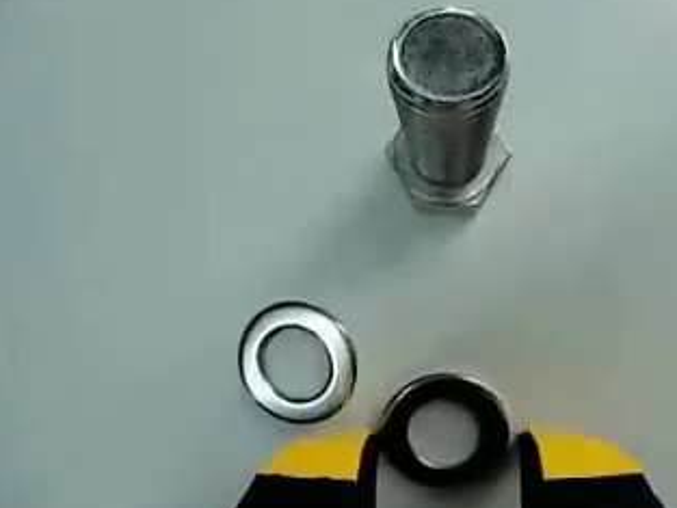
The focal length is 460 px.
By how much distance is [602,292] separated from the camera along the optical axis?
4.58 inches

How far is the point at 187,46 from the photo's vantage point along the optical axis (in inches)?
6.03

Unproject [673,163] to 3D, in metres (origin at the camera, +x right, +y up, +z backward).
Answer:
(0.103, 0.028, -0.112)

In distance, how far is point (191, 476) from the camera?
0.143 metres

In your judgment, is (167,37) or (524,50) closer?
(524,50)

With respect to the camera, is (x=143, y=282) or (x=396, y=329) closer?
(x=396, y=329)

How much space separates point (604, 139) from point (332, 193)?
0.279 feet

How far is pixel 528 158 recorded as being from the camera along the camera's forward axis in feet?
0.405

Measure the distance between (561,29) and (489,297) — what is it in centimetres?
9.1

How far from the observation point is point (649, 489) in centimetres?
6.5

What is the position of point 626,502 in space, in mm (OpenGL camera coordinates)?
(50, -48, -64)

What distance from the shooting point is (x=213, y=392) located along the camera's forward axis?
142mm

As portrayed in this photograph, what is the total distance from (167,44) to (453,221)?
0.415 feet

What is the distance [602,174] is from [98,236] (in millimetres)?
175

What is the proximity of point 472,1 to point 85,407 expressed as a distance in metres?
0.206

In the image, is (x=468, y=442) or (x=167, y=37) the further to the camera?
(x=167, y=37)

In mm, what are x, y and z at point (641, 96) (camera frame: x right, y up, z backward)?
(94, 51, -116)

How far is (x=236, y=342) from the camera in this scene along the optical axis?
0.462 feet

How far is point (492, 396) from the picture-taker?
0.398ft

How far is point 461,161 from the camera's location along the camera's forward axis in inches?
3.72

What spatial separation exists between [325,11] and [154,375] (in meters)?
0.136
